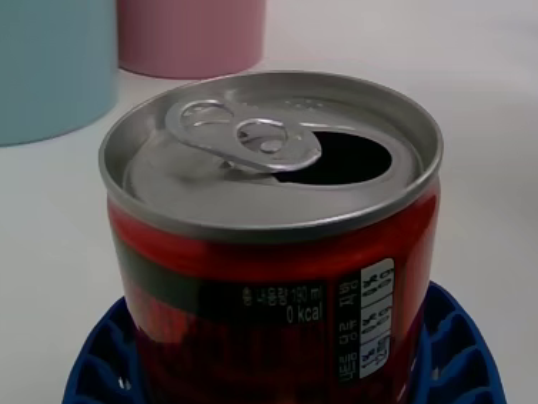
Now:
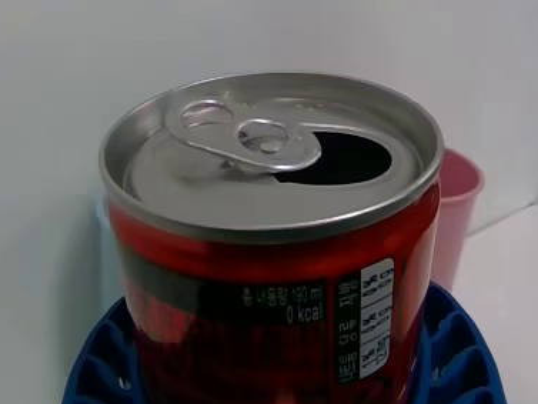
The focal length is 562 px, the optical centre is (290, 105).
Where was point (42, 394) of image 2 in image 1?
out of view
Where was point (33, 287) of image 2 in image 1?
out of view
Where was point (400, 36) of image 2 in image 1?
out of view
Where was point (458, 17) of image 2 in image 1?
out of view
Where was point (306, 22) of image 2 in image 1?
out of view
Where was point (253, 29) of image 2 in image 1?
out of view
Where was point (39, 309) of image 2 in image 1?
out of view
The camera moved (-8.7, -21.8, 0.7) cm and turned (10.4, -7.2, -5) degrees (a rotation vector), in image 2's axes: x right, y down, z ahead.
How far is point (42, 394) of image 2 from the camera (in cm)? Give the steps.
Match in image 1: out of view, so can't triangulate
Depth by eye ≈ 41.7 cm
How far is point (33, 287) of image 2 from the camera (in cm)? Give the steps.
Match in image 1: out of view, so can't triangulate
Depth by eye ≈ 38.6 cm
